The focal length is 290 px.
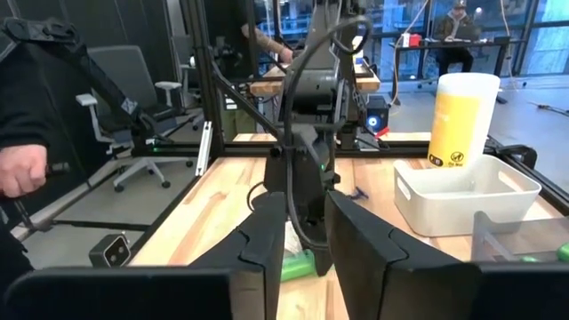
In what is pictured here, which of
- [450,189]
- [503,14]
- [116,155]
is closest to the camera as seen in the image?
[450,189]

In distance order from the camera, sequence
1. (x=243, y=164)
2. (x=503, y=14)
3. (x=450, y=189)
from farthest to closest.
(x=503, y=14)
(x=243, y=164)
(x=450, y=189)

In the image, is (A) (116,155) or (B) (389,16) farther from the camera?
(B) (389,16)

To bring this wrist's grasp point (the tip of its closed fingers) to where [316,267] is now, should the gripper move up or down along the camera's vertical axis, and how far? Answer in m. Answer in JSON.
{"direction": "down", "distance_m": 0.126}

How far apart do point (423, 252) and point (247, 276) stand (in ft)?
0.13

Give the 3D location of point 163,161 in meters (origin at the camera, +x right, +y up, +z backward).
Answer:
(-1.132, -0.028, -2.748)

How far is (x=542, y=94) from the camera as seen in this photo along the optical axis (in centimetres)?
396.7

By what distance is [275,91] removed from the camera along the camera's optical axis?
1761 millimetres

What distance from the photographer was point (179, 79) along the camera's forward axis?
3.14 m

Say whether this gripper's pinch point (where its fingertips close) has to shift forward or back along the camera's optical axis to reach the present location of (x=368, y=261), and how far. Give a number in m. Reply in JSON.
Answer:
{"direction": "back", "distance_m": 0.041}

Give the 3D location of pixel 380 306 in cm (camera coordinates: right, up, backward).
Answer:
(2.1, -3.2, -6.3)

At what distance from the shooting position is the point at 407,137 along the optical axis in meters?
0.84

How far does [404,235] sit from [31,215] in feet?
8.68

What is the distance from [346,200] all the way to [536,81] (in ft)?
17.87

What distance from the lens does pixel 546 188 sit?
541 mm

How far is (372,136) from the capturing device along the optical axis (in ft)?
2.65

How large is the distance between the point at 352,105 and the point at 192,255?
466 mm

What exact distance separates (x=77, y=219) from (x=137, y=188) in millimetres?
460

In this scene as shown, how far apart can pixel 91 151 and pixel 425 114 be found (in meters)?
3.51

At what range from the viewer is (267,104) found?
6.210 feet

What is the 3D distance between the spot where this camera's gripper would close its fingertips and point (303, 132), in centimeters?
18.3

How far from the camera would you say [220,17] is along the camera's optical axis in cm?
180.8

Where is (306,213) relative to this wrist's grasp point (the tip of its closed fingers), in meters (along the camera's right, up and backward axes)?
(0.019, -0.050, -0.250)

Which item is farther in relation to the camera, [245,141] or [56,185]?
[56,185]

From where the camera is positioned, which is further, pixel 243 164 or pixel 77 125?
pixel 77 125

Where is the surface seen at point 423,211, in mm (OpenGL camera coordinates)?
(221, -83, -452)

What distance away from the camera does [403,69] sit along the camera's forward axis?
4181 millimetres
